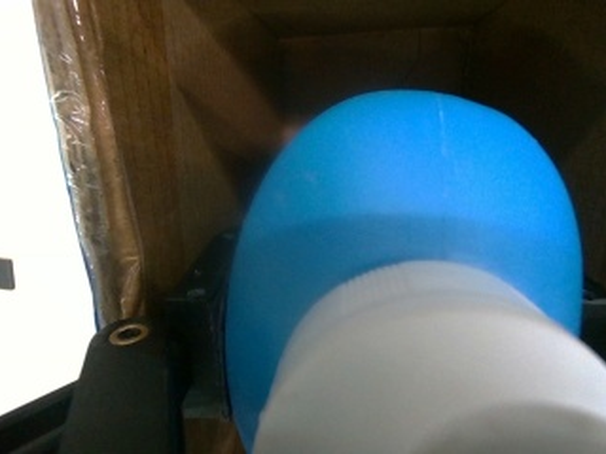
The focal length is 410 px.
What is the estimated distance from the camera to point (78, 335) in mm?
287

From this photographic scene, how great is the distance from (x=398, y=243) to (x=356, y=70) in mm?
164

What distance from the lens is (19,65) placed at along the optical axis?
9.57 inches

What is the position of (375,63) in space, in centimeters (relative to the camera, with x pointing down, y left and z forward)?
(-8.6, -3.9, 21.3)

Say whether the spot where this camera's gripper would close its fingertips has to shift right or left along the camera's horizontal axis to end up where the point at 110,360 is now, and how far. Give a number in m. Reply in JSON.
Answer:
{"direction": "left", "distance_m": 0.050}

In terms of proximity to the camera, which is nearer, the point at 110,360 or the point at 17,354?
the point at 110,360

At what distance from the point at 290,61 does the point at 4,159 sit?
18.6cm

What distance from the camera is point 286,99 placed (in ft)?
0.73

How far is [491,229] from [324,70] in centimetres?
16.6

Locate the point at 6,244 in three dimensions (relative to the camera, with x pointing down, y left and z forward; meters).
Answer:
(0.012, 0.191, 0.277)

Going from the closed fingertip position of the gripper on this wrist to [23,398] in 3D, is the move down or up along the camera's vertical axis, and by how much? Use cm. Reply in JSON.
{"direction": "down", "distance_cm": 11.5}

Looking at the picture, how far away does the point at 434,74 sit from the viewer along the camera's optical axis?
211 millimetres

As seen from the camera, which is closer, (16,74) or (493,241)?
(493,241)

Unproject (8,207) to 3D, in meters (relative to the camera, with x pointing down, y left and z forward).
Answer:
(-0.012, 0.184, 0.269)

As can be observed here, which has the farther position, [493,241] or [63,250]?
[63,250]

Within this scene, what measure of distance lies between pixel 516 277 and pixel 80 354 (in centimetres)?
29.9

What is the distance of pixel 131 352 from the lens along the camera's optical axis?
0.245ft

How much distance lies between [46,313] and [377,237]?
0.29 meters

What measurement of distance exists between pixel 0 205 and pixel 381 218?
11.08 inches

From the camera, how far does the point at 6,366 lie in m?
0.30

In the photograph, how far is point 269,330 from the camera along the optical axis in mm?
83

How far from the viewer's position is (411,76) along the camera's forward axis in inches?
8.39

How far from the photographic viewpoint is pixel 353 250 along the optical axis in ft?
0.25

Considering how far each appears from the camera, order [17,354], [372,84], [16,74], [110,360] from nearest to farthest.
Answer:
[110,360] → [372,84] → [16,74] → [17,354]

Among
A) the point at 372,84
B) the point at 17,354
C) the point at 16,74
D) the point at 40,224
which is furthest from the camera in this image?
the point at 17,354

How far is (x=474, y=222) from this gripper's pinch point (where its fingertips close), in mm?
41

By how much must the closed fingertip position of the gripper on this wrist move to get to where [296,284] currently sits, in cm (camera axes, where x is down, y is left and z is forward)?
(0.4, 1.8, -3.3)
